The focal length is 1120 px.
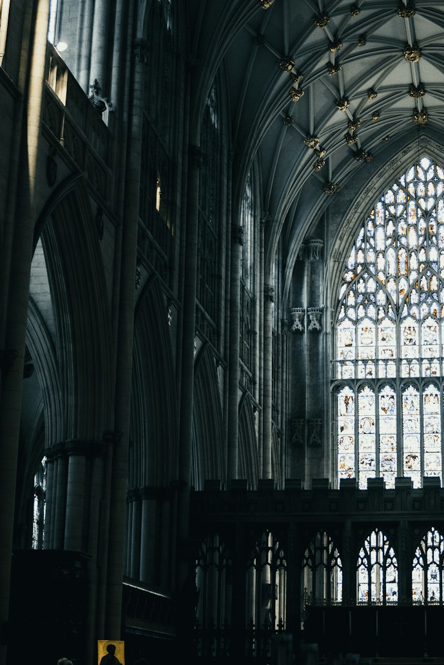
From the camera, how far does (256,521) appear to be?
2434 cm

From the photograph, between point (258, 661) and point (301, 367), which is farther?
point (301, 367)

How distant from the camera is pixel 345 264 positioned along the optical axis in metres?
39.5

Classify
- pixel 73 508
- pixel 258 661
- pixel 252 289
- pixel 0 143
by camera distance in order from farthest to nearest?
pixel 252 289 > pixel 258 661 > pixel 73 508 > pixel 0 143

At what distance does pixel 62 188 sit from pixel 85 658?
24.6ft

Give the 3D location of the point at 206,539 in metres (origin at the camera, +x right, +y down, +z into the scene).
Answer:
(-0.34, 4.61, 24.95)

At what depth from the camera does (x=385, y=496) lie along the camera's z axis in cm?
2403

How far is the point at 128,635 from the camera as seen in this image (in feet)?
67.9

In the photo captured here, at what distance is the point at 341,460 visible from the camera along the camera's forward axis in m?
37.6

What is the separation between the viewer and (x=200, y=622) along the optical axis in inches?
1032

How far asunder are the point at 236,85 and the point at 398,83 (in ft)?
23.6

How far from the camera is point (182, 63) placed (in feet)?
86.2

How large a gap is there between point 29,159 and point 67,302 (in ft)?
12.9

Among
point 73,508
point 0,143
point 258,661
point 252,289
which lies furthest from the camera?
point 252,289

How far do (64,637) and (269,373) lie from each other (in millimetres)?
18702

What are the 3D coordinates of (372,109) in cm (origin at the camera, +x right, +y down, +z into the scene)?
(492, -730, 3666)

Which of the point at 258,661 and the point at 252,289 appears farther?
the point at 252,289

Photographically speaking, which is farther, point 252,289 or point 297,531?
point 252,289

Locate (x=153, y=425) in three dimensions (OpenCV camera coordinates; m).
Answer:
(-1.48, 1.99, 24.05)

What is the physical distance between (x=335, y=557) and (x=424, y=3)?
16.5 meters

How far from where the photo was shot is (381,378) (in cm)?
3801

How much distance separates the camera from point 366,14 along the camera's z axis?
31945 mm

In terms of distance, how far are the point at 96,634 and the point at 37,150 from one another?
785 centimetres
